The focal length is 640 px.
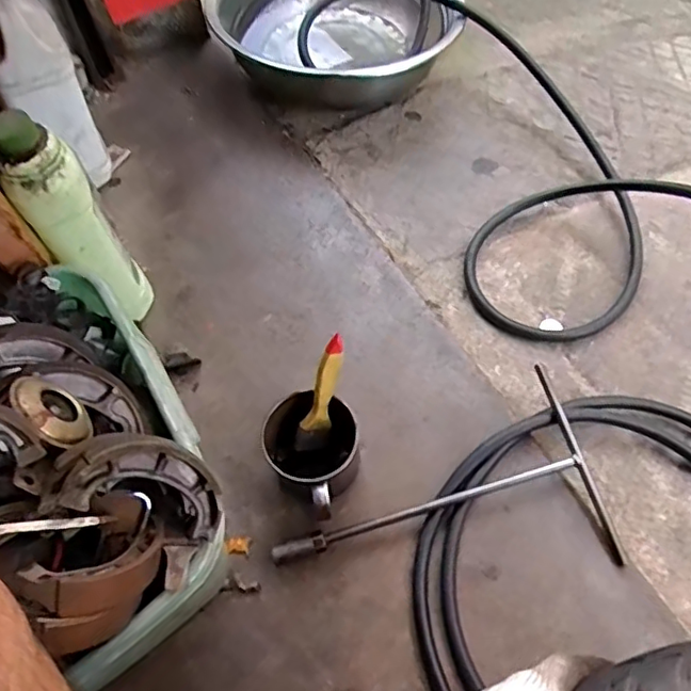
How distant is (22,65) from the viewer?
65.0 centimetres

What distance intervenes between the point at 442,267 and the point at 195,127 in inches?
15.59

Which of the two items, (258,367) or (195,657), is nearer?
(195,657)

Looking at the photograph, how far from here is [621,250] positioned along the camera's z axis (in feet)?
2.572

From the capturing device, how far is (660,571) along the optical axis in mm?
583

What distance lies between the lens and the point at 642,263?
781 millimetres

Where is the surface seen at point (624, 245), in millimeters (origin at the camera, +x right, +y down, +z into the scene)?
(341, -122, 787)

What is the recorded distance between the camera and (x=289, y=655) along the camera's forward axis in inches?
22.18

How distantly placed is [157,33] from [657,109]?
760mm

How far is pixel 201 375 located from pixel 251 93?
17.88 inches

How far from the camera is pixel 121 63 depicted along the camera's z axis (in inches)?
36.83

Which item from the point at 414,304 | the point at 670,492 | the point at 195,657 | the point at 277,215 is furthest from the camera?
the point at 277,215

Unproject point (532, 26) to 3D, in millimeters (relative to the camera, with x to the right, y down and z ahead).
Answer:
(325, -554, 1116)

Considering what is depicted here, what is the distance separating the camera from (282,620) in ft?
1.891

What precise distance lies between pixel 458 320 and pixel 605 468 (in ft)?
0.714

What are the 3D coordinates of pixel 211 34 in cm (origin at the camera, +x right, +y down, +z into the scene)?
(-19.5, -45.2, 93.6)

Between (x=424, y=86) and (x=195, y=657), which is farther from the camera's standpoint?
(x=424, y=86)

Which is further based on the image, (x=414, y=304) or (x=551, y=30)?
(x=551, y=30)

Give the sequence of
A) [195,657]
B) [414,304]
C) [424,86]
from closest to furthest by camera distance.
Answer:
1. [195,657]
2. [414,304]
3. [424,86]

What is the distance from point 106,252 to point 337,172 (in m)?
0.349

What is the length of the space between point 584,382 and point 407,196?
0.319 m

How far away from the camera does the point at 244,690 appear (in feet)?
1.809

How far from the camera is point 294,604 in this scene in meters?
0.581
